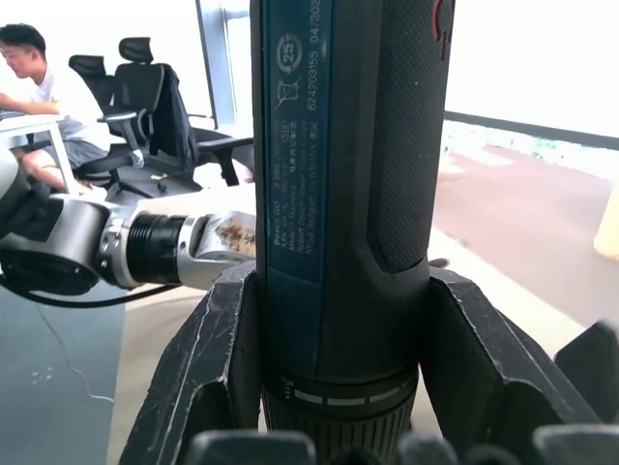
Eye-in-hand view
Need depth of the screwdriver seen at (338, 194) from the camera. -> 65 millimetres
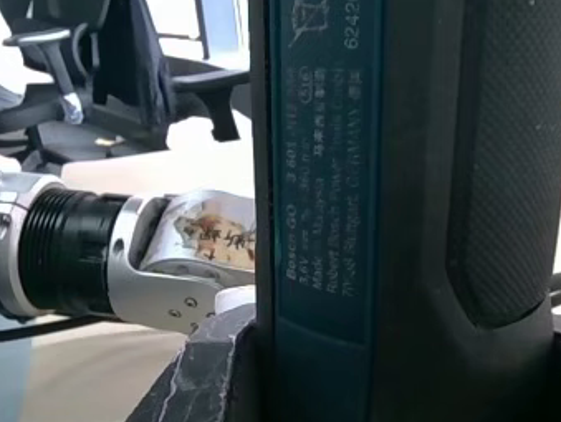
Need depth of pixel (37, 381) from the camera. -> 351 millimetres
